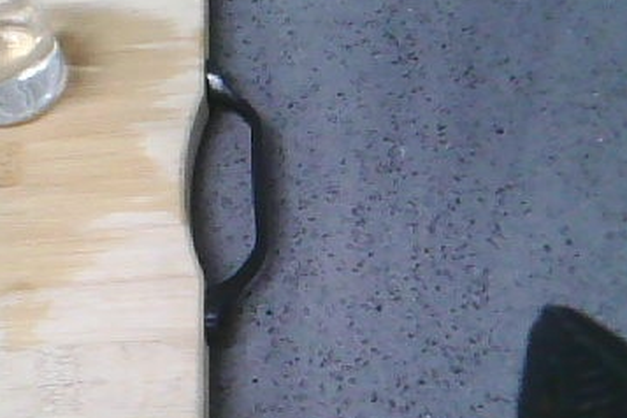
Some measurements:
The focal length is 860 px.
**Question:** how far from the black handle at 225,294 are the gripper tips right now
Tell me briefly.
**Answer:** 6 in from the fingertips.

